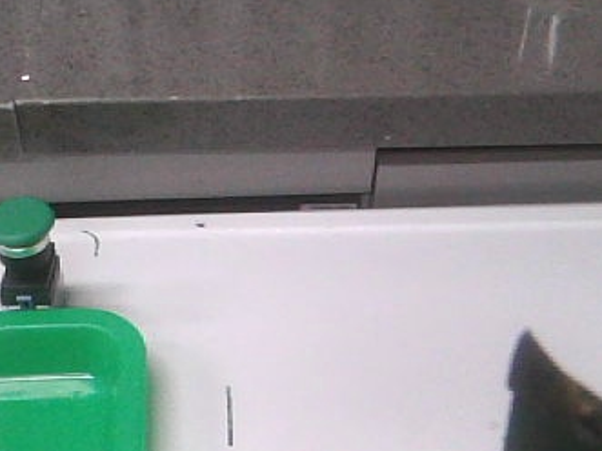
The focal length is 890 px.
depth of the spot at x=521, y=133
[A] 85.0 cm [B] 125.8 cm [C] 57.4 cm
C
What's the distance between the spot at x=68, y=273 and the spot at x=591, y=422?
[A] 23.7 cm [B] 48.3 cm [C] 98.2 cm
B
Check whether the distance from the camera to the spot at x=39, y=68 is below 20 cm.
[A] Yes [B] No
B
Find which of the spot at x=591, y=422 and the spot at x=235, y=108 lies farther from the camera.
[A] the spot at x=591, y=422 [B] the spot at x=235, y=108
B
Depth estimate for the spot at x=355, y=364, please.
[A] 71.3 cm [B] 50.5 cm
B
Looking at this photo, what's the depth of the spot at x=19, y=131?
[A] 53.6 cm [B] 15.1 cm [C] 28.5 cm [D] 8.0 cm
A
